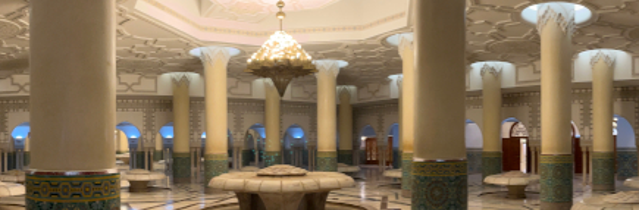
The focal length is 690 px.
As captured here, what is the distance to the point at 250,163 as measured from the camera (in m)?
20.9

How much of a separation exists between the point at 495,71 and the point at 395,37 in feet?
12.3

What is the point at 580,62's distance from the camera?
14972 mm

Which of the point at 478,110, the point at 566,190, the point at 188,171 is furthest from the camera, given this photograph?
the point at 478,110

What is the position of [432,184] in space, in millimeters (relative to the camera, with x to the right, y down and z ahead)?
(879, 622, 5541)

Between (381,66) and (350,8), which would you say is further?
(381,66)

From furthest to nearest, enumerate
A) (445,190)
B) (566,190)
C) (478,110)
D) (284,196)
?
(478,110)
(566,190)
(284,196)
(445,190)

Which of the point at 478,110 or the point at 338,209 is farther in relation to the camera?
the point at 478,110

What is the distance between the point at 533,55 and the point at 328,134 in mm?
4460

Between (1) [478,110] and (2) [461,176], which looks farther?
(1) [478,110]

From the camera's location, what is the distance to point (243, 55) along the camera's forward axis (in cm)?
1456

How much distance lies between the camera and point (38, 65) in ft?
11.1

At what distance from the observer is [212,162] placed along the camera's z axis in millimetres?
13029

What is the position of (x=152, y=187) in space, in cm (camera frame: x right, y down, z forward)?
(-337, 165, 1374)

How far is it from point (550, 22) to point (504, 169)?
10953 mm

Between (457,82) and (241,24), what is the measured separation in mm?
7831

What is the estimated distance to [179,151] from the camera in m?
15.2

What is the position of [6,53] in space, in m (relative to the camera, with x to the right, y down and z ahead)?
(-6.08, -1.00, 13.04)

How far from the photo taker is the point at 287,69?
9.58m

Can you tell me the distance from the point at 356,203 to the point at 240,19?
4.48m

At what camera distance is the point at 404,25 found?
1138 cm

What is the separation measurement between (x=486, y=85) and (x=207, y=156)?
20.5 feet

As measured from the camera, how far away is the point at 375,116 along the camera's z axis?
21.2 m
